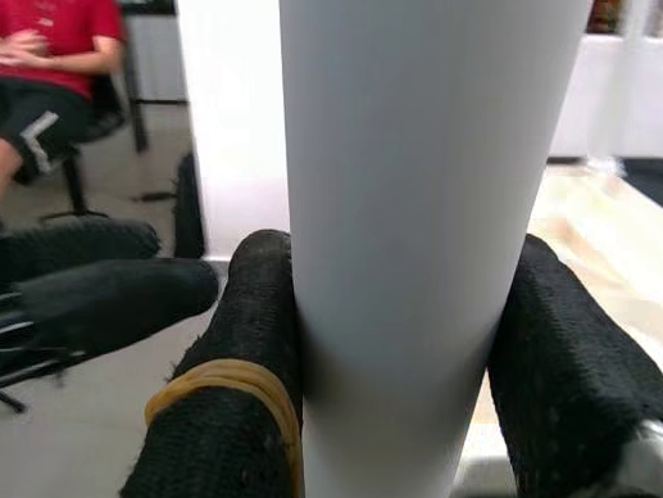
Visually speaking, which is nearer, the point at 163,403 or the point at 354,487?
the point at 163,403

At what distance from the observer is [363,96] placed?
0.056 m

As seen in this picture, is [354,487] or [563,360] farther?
[354,487]

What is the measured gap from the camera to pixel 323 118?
0.059 m

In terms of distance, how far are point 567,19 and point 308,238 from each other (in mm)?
40

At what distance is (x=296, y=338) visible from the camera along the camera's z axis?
0.079 metres

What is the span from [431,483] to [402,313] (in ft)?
0.142

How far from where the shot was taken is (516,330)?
0.240 feet

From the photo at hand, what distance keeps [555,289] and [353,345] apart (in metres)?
0.029

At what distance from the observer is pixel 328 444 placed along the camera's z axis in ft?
0.290

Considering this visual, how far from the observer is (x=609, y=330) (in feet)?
0.211

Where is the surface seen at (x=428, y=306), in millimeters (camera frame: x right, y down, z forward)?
(12, 7, 65)

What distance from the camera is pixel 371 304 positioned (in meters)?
0.066

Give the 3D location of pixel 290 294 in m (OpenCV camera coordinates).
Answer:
(-0.006, 0.007, 0.080)

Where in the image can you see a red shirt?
[40,27]

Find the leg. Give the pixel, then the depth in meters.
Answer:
(417, 189), 0.058 meters

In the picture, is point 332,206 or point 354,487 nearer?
point 332,206

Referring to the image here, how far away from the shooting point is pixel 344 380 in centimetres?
7.6
